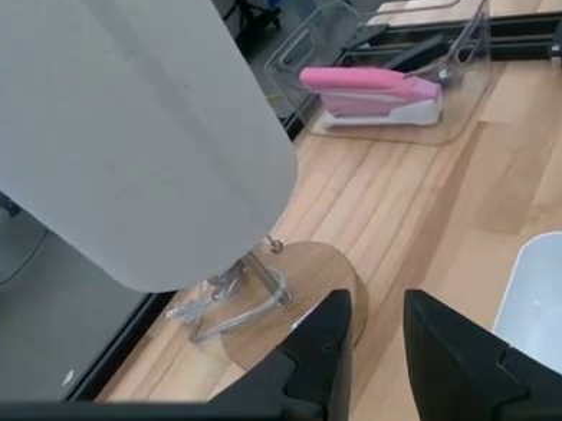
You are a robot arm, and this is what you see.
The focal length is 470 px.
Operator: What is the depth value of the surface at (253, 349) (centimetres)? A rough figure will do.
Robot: 41 centimetres
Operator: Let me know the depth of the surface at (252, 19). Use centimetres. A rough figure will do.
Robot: 326 centimetres
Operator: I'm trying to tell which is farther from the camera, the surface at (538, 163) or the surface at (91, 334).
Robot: the surface at (91, 334)
